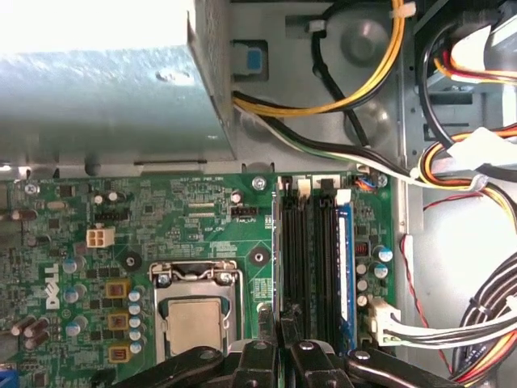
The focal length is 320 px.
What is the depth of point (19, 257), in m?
0.185
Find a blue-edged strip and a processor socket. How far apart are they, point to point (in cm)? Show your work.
Blue-edged strip: at (345, 267), depth: about 16.6 cm
Processor socket: at (195, 319), depth: about 18.2 cm
Gap across the image: about 8.8 cm
Depth gap = 18.2 - 16.6 = 1.6 cm
Total distance = sqrt(gap across the image^2 + depth gap^2) = sqrt(8.8^2 + 1.6^2) = 8.9 cm
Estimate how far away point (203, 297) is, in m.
0.183
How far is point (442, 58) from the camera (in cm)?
15.2
